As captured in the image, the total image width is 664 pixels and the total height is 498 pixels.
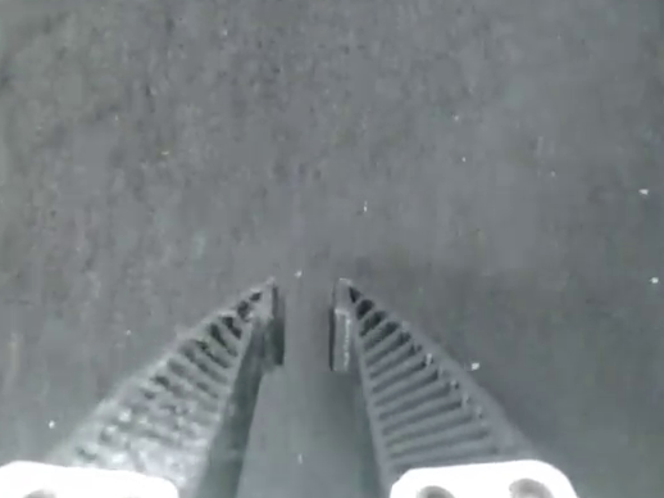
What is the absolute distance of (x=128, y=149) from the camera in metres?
0.146

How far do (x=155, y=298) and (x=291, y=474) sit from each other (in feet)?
0.169

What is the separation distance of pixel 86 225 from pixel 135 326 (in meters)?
0.028

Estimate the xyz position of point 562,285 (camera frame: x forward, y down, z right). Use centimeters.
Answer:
(13.8, 0.9, 5.4)

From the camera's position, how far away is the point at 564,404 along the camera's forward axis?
0.136 metres

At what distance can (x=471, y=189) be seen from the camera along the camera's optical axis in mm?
142

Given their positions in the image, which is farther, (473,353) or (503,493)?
(473,353)

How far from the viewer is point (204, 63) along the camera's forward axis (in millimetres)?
147

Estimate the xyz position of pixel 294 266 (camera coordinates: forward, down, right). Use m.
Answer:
(0.141, 0.004, -0.009)

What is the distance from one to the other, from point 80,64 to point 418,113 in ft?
0.290

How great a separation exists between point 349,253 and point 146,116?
2.46 inches

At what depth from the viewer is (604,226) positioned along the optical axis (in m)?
0.138

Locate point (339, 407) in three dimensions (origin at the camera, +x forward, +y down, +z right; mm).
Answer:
(132, 35, 2)

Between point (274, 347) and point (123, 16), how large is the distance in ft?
0.317

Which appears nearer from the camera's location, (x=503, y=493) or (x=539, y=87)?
(x=503, y=493)

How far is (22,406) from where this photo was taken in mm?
139

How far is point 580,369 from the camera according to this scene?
13.6 centimetres

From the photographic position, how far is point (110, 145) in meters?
0.146

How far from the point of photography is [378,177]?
143 millimetres

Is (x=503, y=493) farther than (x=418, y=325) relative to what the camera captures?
No

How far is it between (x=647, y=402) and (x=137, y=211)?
0.128 m
